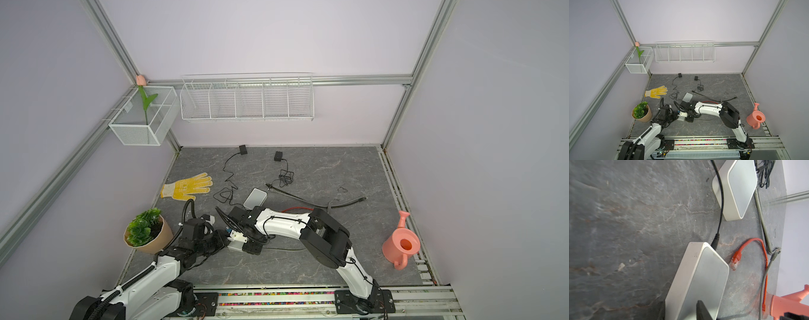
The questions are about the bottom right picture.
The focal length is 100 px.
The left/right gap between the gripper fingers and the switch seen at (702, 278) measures 2.4 cm to the right.
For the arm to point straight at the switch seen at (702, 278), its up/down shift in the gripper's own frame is 1.8 cm up.
